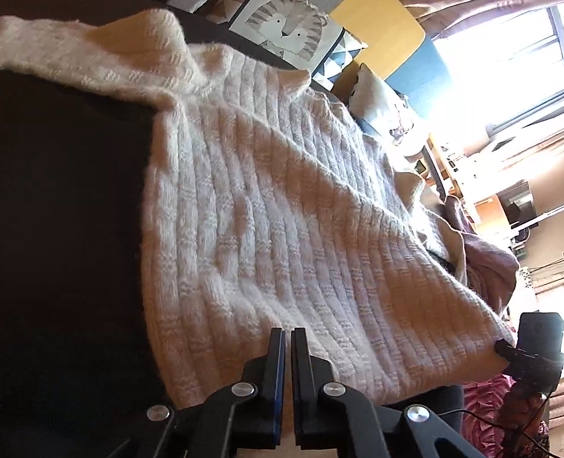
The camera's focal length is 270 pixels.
depth to the surface at (338, 117) ... 17 in.
depth to the surface at (252, 286) ... 7 in.
depth to the surface at (340, 406) ... 3 in.
depth to the surface at (69, 303) ... 5 in.
